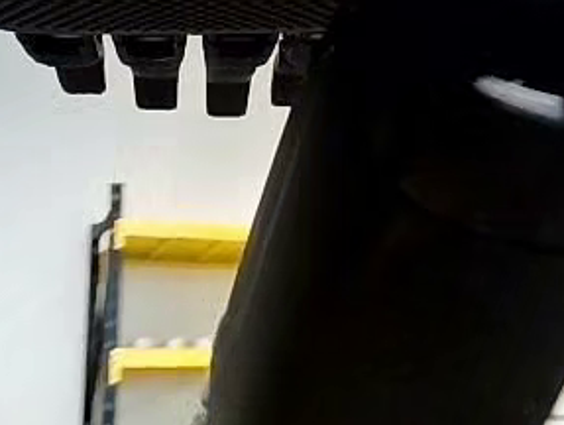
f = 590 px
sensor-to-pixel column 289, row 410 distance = 8.6 cm
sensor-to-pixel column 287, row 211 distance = 8.1 cm
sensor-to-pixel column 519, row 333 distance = 7.3 cm
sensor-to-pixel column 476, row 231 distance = 6.5 cm
